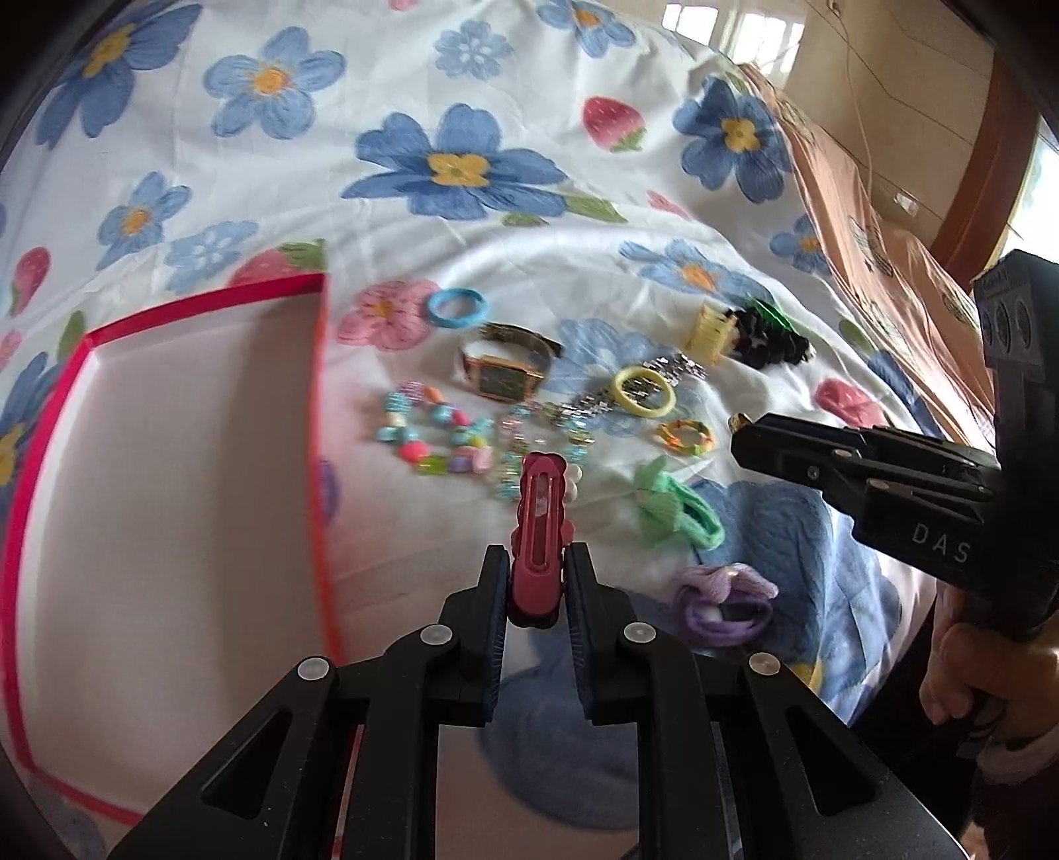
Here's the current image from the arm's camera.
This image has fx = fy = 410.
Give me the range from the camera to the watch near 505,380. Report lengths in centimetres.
23 cm
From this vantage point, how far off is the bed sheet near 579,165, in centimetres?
49 cm
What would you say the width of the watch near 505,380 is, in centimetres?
6 cm
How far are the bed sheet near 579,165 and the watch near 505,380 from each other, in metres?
0.47 m
